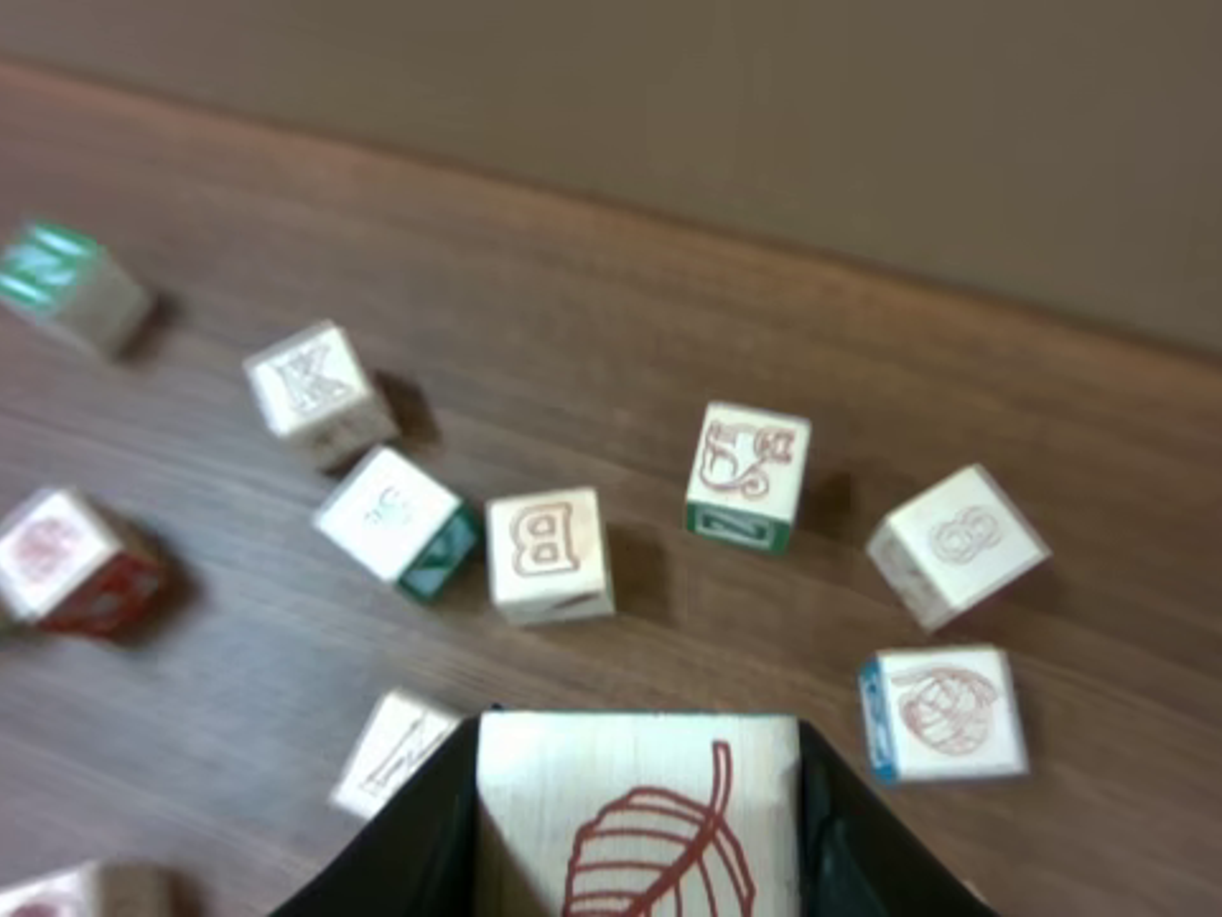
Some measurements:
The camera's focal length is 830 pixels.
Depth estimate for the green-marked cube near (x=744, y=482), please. 23 centimeters
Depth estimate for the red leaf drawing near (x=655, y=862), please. 8 centimeters
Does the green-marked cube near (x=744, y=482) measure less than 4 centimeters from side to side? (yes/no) Yes
